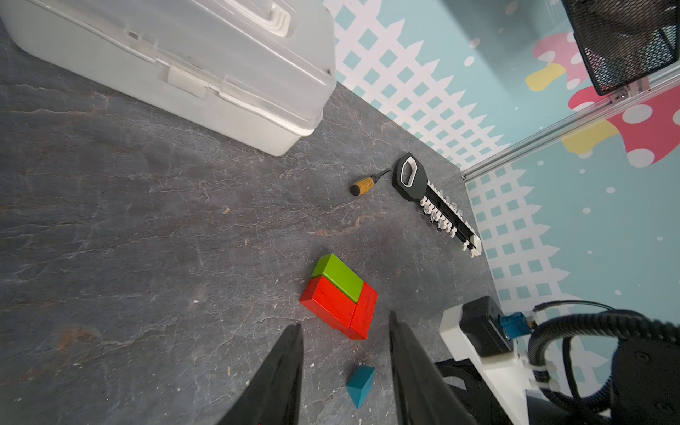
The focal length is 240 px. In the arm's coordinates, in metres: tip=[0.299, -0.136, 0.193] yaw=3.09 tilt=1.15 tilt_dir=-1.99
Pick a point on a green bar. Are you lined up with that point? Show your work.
Green bar: at (331, 267)
Going straight down, the gripper lands at: (218, 353)
Error right in the image ≈ 0.100 m
Error up in the image ≈ 0.086 m
Image right, in the arm's axes = (cos(yaw), sin(yaw)) = (cos(3.09), sin(3.09)) = (-0.999, 0.052)
Image up, in the arm's axes = (-sin(yaw), cos(yaw)) = (-0.052, -0.999)
Move = error right × image right + error up × image up = 0.100 × (-0.999, 0.052) + 0.086 × (-0.052, -0.999) = (-0.104, -0.081) m
Goal = tip + move = (0.299, -0.136) + (-0.104, -0.081) = (0.195, -0.217) m
Length of the move = √((-0.104)² + (-0.081)²) = 0.132 m
Lined up (within 0.02 m)? 0.132 ≥ 0.02, so no
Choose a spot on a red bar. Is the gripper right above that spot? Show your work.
Red bar: at (324, 300)
Going straight down, the gripper lands at: (218, 353)
Error right in the image ≈ 0.092 m
Error up in the image ≈ 0.051 m
Image right, in the arm's axes = (cos(yaw), sin(yaw)) = (cos(3.09), sin(3.09)) = (-0.999, 0.052)
Image up, in the arm's axes = (-sin(yaw), cos(yaw)) = (-0.052, -0.999)
Move = error right × image right + error up × image up = 0.092 × (-0.999, 0.052) + 0.051 × (-0.052, -0.999) = (-0.095, -0.046) m
Goal = tip + move = (0.299, -0.136) + (-0.095, -0.046) = (0.204, -0.182) m
Length of the move = √((-0.095)² + (-0.046)²) = 0.106 m
Lined up (within 0.02 m)? 0.106 ≥ 0.02, so no
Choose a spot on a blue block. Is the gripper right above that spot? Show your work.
Blue block: at (360, 384)
Going straight down, the gripper lands at: (218, 353)
Error right in the image ≈ 0.161 m
Error up in the image ≈ -0.027 m
Image right, in the arm's axes = (cos(yaw), sin(yaw)) = (cos(3.09), sin(3.09)) = (-0.999, 0.052)
Image up, in the arm's axes = (-sin(yaw), cos(yaw)) = (-0.052, -0.999)
Move = error right × image right + error up × image up = 0.161 × (-0.999, 0.052) + (-0.027) × (-0.052, -0.999) = (-0.159, 0.035) m
Goal = tip + move = (0.299, -0.136) + (-0.159, 0.035) = (0.140, -0.101) m
Length of the move = √((-0.159)² + 0.035²) = 0.163 m
Lined up (within 0.02 m)? 0.163 ≥ 0.02, so no
